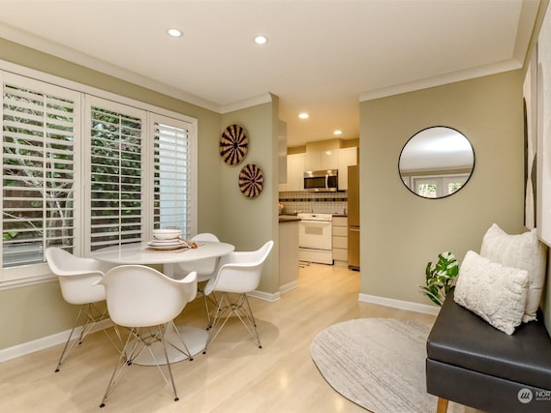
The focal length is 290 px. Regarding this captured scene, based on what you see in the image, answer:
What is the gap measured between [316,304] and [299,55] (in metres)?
2.66

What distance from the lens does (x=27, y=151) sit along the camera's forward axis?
237 centimetres

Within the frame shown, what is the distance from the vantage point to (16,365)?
86.9 inches

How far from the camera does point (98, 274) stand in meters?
2.20

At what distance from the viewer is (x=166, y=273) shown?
2562 mm

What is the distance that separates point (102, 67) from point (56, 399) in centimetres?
272

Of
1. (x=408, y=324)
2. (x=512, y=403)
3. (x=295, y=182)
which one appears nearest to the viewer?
(x=512, y=403)

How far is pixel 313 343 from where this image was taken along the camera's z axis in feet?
8.15

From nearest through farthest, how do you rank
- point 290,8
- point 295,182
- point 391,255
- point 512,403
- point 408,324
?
1. point 512,403
2. point 290,8
3. point 408,324
4. point 391,255
5. point 295,182

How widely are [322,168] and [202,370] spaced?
4545 mm

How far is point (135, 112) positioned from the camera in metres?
3.09

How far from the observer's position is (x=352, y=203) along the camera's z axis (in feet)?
17.3

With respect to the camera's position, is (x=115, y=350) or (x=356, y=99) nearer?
(x=115, y=350)

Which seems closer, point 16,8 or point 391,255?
point 16,8

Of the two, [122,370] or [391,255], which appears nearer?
[122,370]

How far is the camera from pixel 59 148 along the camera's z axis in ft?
8.30

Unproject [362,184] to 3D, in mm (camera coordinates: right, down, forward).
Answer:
(1066, -271, 3574)

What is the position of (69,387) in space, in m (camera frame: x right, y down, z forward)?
(-1.34, 1.18, 1.93)

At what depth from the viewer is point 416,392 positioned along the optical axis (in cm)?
181

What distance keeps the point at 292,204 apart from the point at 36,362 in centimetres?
522

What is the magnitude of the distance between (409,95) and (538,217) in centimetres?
205

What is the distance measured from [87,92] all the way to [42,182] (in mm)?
915

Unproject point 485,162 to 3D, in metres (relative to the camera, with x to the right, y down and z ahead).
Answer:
(2.04, -0.43, 2.82)
